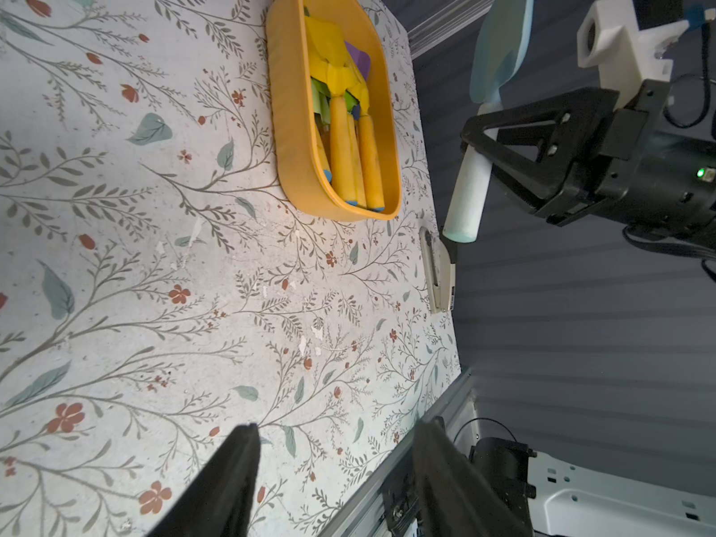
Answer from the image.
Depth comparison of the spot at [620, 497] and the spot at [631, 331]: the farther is the spot at [631, 331].
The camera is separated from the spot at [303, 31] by 10 inches.
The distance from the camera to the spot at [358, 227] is 16 inches.
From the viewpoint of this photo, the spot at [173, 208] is 8 inches away.
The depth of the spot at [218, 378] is 9 inches.
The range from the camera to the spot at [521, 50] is 9 inches.
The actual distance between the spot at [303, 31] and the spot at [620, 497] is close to 21 inches.
